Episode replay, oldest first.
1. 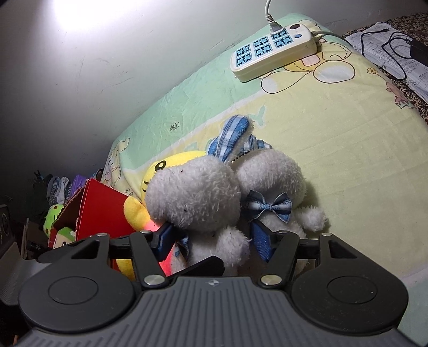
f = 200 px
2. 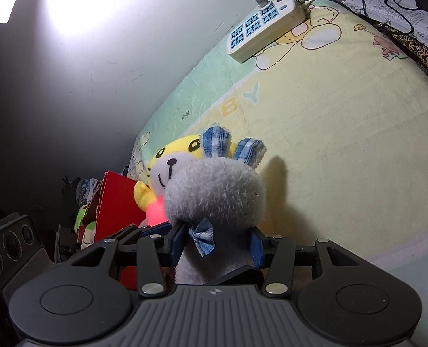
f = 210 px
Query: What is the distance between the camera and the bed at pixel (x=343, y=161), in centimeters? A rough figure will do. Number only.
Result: 17
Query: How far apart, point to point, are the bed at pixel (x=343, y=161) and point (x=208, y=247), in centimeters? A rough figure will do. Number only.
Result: 14
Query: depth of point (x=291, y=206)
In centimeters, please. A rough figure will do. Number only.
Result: 20
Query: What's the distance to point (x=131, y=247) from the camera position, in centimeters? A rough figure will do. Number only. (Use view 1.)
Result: 8
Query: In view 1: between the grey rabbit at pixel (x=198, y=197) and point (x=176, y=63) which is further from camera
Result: point (x=176, y=63)
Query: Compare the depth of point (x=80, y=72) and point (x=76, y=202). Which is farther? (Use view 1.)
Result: point (x=80, y=72)
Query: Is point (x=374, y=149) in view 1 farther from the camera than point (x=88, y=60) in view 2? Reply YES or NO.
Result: NO.
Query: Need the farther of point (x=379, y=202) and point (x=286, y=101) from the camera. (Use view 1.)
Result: point (x=286, y=101)
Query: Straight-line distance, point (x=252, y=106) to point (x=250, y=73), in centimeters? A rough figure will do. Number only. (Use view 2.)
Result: 8
